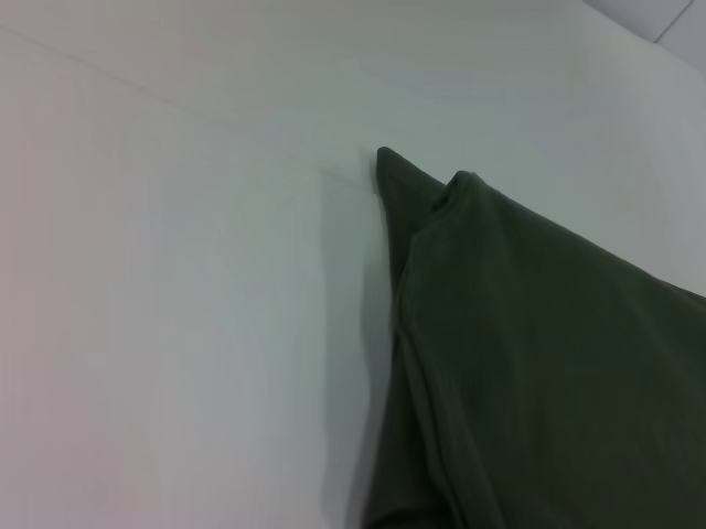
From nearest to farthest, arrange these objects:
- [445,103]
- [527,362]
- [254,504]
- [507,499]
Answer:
1. [254,504]
2. [507,499]
3. [527,362]
4. [445,103]

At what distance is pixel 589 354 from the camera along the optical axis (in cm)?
30.8

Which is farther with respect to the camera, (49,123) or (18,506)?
(49,123)

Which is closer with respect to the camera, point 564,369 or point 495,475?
point 495,475

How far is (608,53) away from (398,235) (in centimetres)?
51.8

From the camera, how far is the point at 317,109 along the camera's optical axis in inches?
13.53

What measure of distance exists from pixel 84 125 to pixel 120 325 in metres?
0.091

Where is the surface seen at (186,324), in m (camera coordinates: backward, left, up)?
(-0.216, 0.051, -0.018)

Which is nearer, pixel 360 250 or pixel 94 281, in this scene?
pixel 94 281

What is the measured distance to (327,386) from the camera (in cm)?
22.8

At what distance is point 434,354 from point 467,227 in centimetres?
9.2

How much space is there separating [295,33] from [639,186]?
0.278 meters

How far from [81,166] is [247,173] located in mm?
68

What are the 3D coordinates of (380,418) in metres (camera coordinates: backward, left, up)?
(-0.230, -0.012, -0.051)

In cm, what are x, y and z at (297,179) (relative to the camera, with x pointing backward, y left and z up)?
(-29.6, 2.1, 4.0)

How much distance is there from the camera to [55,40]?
276 millimetres

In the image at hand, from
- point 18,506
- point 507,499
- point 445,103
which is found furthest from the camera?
point 445,103

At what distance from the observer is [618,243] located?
415mm

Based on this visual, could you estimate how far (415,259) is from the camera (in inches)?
11.55

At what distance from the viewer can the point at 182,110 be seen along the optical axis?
0.942 feet

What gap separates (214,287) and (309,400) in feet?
0.168

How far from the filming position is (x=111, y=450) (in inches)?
6.99

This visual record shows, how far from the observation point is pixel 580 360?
0.301 m
